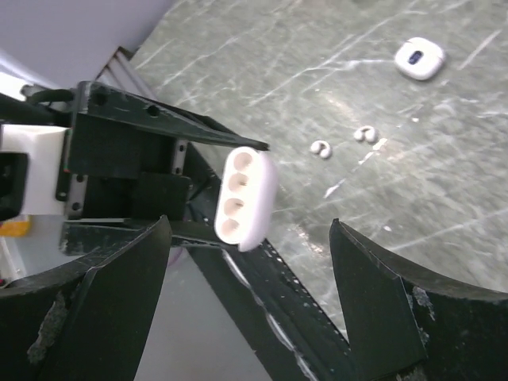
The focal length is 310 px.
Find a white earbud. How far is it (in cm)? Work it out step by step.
Location: (321, 147)
Endpoints: (312, 143), (331, 153)
Span in the image = sqrt((331 - 312)**2 + (153 - 143)**2) = 21 px
Actual span ~ 3.0 cm
Distance from the camera = focal length * actual span / span in the image = 310 * 3.0 / 21 = 44.3 cm
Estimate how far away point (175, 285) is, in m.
0.52
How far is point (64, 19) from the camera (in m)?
0.57
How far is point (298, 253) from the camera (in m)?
0.44
